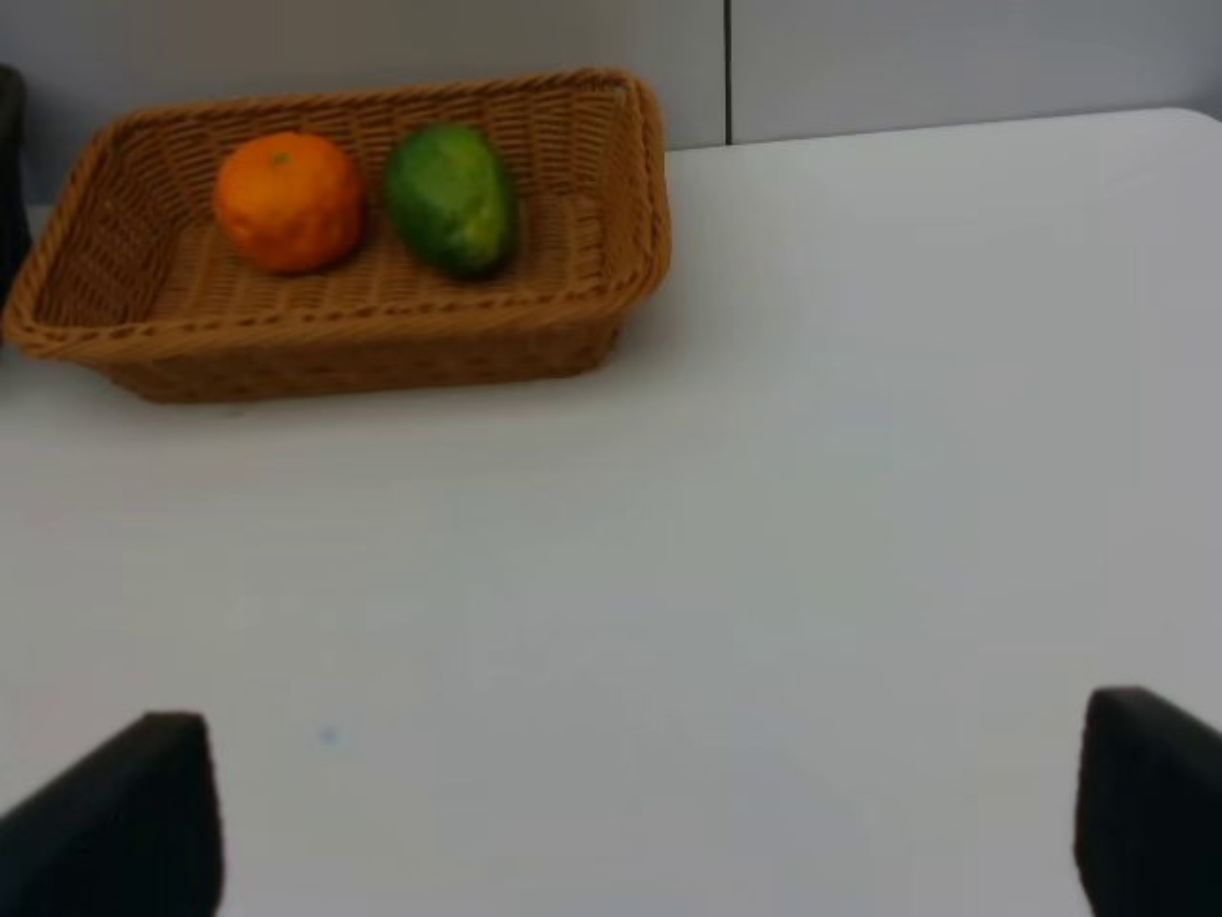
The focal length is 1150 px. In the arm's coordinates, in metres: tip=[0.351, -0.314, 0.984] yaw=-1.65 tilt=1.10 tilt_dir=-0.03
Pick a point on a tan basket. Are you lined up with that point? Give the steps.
Tan basket: at (115, 335)
Where the gripper would land, going straight down: below the picture
Gap right in the picture ≈ -0.231 m
Gap up in the picture ≈ 0.304 m
Picture right, in the arm's axes = (cos(yaw), sin(yaw)) = (cos(-1.65), sin(-1.65)) = (-0.079, -0.997)
Picture up, in the arm's axes = (-sin(yaw), cos(yaw)) = (0.997, -0.079)
Move = gap right * picture right + gap up * picture up = -0.231 * (-0.079, -0.997) + 0.304 * (0.997, -0.079) = (0.321, 0.206) m
New position = tip + move = (0.351, -0.314) + (0.321, 0.206) = (0.672, -0.108) m
Distance to move = sqrt(0.321^2 + 0.206^2) = 0.381 m
Lined up (within 0.02 m)? 0.381 >= 0.02, so no
